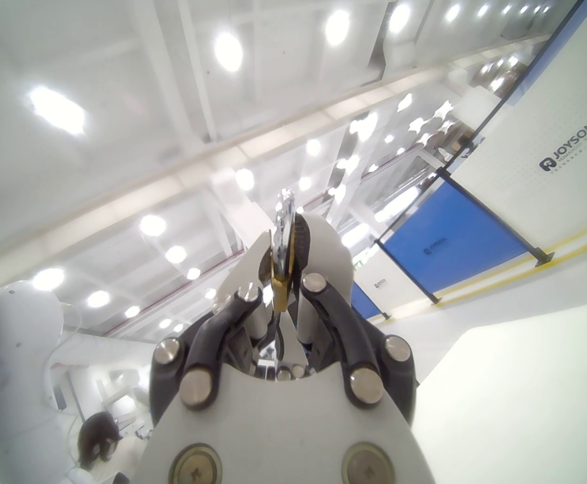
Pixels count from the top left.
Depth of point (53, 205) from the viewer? The camera is 2529 mm from point (53, 205).
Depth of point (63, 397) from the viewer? The camera is 3565 mm from point (63, 397).
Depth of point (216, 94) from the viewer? The camera is 2792 mm from point (216, 94).
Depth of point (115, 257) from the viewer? The camera is 3456 mm from point (115, 257).
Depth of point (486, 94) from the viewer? The camera is 4510 mm from point (486, 94).
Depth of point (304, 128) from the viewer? The camera is 3301 mm from point (304, 128).
